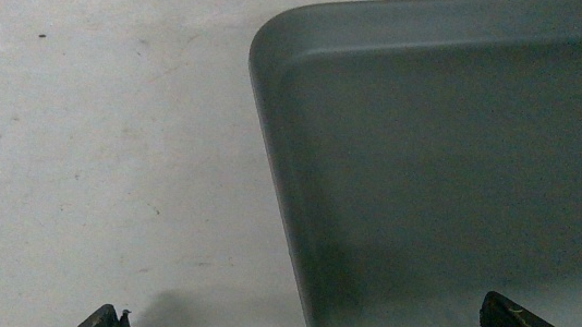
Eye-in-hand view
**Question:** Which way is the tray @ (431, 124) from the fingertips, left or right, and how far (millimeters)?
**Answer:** 52 mm to the right.

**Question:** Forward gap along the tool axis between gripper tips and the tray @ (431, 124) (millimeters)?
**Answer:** Approx. 72 mm.

